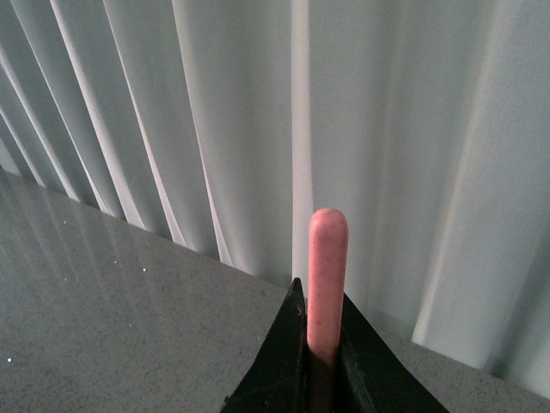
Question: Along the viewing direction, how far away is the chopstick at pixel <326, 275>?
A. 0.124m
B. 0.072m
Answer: B. 0.072m

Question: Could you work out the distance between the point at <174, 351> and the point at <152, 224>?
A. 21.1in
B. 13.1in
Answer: B. 13.1in

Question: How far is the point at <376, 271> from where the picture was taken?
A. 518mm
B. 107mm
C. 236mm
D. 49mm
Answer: A. 518mm

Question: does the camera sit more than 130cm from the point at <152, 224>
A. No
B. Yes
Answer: A. No

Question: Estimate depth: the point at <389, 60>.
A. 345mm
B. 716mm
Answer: A. 345mm

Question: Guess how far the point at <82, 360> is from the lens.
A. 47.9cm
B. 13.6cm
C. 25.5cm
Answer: A. 47.9cm

